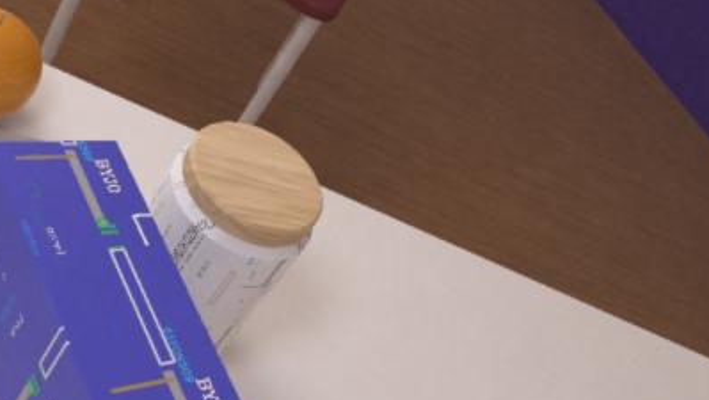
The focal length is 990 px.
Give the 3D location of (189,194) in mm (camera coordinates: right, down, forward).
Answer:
(-89, -3, 531)

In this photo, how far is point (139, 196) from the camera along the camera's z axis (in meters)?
0.402

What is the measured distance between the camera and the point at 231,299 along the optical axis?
557mm

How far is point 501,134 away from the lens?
104.92 inches

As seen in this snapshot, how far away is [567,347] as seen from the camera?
858 millimetres

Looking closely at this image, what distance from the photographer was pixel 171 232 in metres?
0.538

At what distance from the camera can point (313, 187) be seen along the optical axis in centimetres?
56.8

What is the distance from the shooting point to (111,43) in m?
2.039

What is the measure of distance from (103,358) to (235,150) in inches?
8.98

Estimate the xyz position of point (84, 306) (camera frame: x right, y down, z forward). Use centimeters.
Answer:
(-9.7, 3.8, 35.1)

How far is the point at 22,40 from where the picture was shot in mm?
638

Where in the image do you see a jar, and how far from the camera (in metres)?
(235, 219), 0.518 metres
